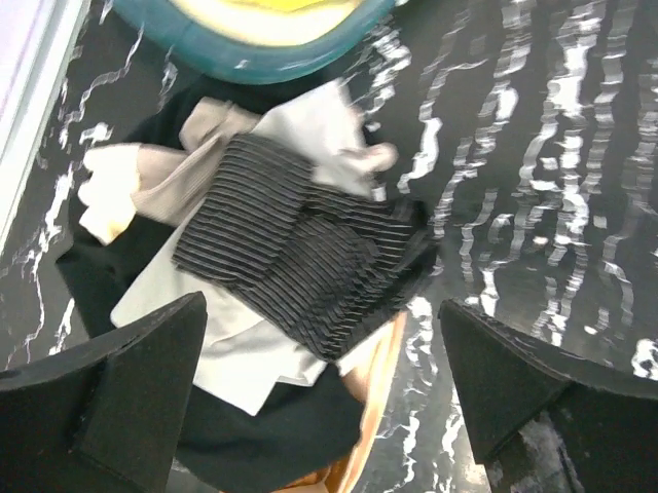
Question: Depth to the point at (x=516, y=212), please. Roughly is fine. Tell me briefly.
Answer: 34 centimeters.

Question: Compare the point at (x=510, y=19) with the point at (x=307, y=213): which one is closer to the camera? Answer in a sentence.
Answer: That would be the point at (x=307, y=213).

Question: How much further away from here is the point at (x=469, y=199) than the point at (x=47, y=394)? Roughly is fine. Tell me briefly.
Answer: Estimated 28 centimeters.

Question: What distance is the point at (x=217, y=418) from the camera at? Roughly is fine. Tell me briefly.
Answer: 28 centimeters.

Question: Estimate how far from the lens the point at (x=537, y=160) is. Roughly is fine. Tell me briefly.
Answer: Roughly 35 centimeters from the viewpoint.

